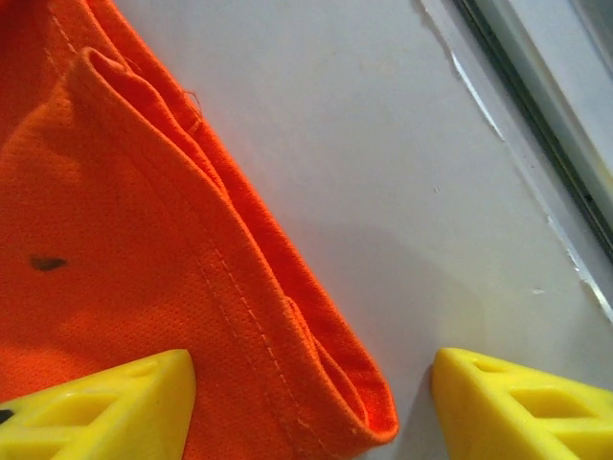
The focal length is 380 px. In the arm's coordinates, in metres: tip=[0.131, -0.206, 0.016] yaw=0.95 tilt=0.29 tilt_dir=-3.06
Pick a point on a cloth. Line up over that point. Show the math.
Cloth: pixel (141, 248)
Spot straight below the gripper: (313, 369)
Gap right in the image ≈ -0.038 m
Gap up in the image ≈ 0.033 m
Image right, in the arm's axes = (cos(yaw), sin(yaw)) = (cos(0.95), sin(0.95)) = (0.582, 0.813)
Image up, in the arm's axes = (-sin(yaw), cos(yaw)) = (-0.813, 0.582)
Move = gap right × image right + gap up × image up = -0.038 × (0.582, 0.813) + 0.033 × (-0.813, 0.582) = (-0.049, -0.012) m
New position = tip + move = (0.131, -0.206) + (-0.049, -0.012) = (0.082, -0.218) m
Distance to move = √((-0.049)² + (-0.012)²) = 0.050 m
Lined up to begin with (within 0.02 m)? 0.050 ≥ 0.02, so no
